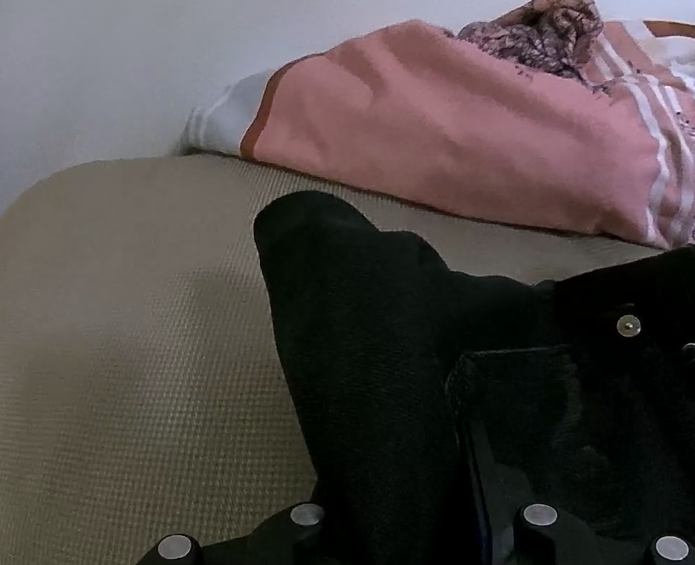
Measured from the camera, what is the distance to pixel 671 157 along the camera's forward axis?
0.224m

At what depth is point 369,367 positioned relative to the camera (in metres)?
0.098

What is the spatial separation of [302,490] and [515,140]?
22.2cm

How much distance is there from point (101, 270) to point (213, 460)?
0.151m

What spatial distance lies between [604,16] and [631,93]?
0.148 m

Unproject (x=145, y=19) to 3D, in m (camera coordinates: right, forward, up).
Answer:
(-0.201, 0.331, 0.248)

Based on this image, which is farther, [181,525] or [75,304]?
[75,304]

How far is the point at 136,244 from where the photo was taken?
263 mm

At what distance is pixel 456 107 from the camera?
0.251m

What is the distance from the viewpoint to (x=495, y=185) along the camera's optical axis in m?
0.258

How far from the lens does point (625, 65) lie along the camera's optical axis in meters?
0.285

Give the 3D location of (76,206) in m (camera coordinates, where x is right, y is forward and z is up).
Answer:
(-0.217, 0.297, 0.062)

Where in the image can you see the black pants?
(669, 405)

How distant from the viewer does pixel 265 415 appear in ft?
0.595

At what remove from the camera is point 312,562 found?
73 mm

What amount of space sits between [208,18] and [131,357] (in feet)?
1.011

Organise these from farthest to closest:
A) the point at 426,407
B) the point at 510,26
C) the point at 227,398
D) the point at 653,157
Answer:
1. the point at 510,26
2. the point at 653,157
3. the point at 227,398
4. the point at 426,407

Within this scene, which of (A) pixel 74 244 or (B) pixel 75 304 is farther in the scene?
(A) pixel 74 244

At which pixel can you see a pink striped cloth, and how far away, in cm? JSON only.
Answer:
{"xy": [476, 134], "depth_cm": 24.9}
